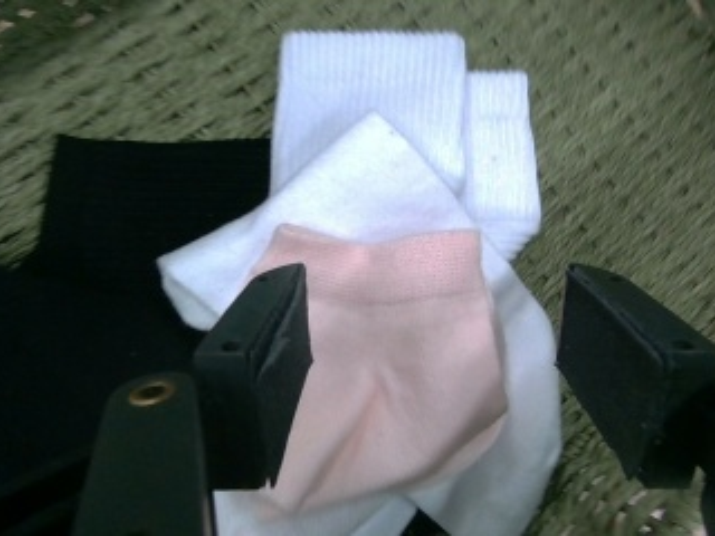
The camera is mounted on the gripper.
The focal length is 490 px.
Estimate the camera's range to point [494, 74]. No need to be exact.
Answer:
19 cm
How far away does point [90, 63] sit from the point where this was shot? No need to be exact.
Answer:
19 cm
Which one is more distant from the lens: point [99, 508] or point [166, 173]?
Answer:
point [166, 173]
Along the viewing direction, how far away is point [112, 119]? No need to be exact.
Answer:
19 cm
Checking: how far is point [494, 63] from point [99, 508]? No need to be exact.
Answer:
21 cm
